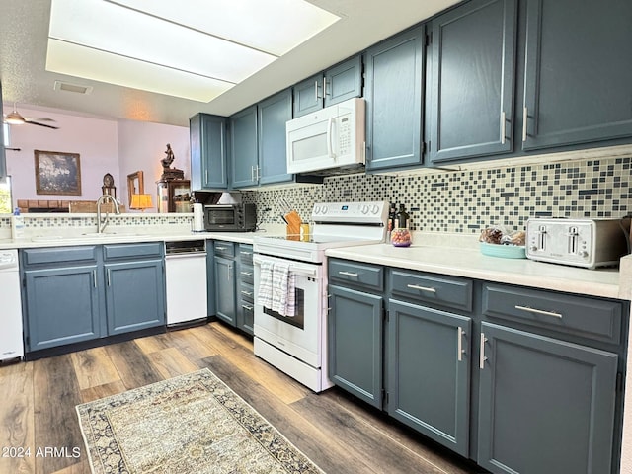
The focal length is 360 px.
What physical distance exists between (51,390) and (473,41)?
10.1 feet

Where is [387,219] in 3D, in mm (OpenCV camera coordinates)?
(488, -118, 2455)

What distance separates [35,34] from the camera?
1.99 meters

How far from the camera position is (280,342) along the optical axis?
7.95 ft

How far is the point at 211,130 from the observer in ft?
12.4

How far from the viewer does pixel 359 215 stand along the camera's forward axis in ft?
8.43

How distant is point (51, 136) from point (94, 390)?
8.17 metres

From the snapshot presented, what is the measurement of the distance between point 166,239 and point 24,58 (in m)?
1.57

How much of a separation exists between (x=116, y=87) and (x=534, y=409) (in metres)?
3.34

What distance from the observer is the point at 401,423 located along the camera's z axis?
1828 mm

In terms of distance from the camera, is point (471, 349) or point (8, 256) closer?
point (471, 349)

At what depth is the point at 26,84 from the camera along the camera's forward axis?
2748mm

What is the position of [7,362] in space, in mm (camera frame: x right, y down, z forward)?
(-2228, 909, 2600)

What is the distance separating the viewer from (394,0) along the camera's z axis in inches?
68.1

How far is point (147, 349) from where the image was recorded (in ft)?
9.52

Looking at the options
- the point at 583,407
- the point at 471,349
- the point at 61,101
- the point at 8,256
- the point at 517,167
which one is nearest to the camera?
the point at 583,407

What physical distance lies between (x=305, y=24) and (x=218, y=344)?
2425 mm

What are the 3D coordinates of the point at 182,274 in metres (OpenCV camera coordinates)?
(-1.24, 0.34, 3.33)

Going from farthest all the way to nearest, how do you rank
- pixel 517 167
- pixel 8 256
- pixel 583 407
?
pixel 8 256 → pixel 517 167 → pixel 583 407

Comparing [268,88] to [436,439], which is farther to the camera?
[268,88]

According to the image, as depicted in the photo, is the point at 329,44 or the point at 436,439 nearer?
the point at 436,439

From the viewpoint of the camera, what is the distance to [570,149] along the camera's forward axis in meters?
1.44

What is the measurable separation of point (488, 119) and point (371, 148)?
2.37 feet
